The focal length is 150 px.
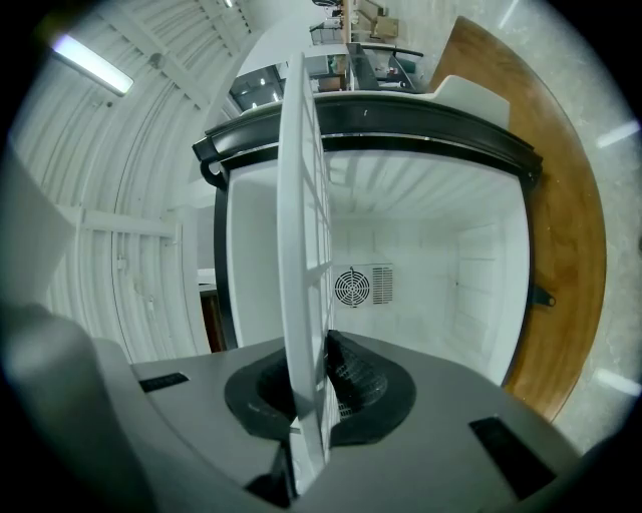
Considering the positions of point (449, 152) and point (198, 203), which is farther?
point (198, 203)

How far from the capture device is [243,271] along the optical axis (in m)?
0.174

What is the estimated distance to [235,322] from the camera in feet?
0.529

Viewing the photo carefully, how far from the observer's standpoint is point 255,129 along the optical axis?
0.116 m

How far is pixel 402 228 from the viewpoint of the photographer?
0.329 meters

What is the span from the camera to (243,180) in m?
0.163

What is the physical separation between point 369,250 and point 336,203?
0.138m

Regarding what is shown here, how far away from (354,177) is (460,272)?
357 millimetres

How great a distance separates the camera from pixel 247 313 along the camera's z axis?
17.4 centimetres

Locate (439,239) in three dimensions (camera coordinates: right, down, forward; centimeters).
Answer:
(28.3, -4.0, 31.4)

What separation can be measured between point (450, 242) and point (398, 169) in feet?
0.915

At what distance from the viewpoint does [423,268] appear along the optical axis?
0.325 meters

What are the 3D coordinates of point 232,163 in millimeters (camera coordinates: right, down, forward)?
(-111, -113, 151)

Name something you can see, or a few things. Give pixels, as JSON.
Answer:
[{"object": "shelf", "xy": [300, 250]}]

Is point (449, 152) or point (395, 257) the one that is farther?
point (395, 257)

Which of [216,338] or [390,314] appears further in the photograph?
[216,338]

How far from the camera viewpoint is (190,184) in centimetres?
120.9

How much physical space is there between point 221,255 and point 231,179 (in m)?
0.095
